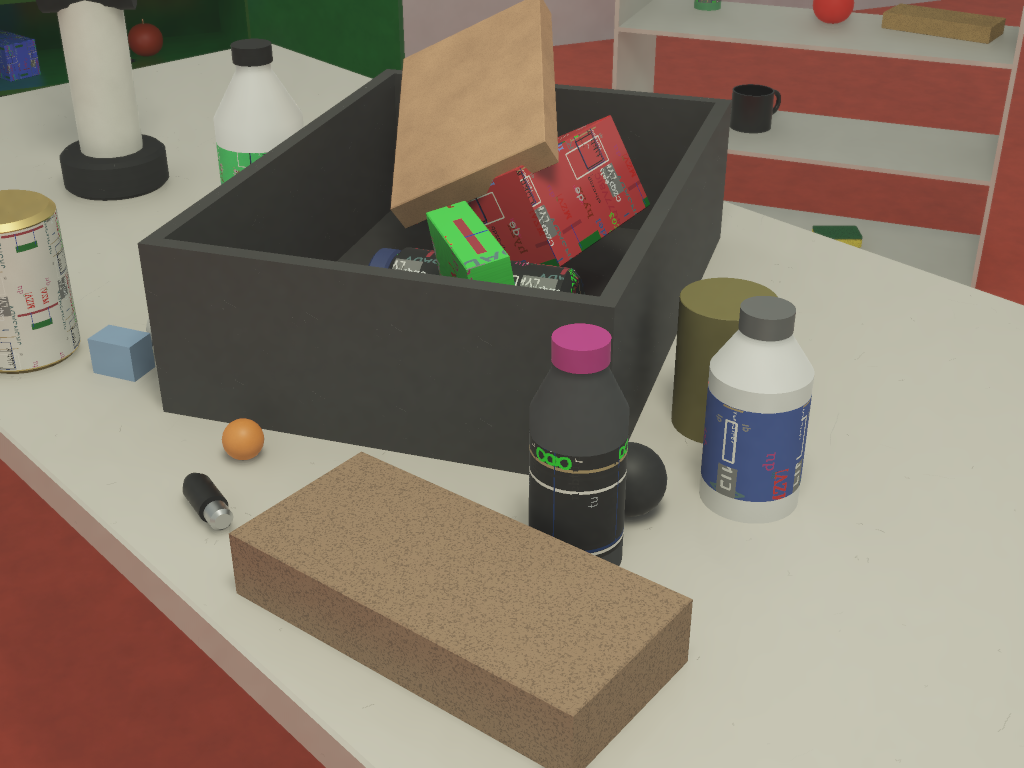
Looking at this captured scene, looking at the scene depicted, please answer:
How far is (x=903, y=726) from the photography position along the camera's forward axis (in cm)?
60.3

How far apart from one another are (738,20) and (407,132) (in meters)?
1.706

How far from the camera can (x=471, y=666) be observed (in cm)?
58.4

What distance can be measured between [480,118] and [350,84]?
0.609m

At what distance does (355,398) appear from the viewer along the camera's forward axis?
0.801 metres

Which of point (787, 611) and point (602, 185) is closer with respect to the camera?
point (787, 611)

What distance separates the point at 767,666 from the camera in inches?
25.16

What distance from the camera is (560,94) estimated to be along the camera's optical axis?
1079 mm

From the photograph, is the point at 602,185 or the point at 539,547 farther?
the point at 602,185

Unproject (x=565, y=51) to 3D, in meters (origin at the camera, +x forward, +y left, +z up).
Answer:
(3.949, -0.163, 1.011)

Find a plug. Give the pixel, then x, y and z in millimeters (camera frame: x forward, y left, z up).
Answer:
(207,501), at (737, 173, -67)

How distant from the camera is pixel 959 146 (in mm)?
2517

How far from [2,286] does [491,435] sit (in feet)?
1.146

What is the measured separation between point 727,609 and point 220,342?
0.354 m

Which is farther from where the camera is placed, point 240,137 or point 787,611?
point 240,137

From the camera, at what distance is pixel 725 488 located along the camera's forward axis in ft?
2.427

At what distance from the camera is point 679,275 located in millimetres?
922

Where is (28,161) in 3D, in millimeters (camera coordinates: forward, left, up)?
(1275, 475, 218)
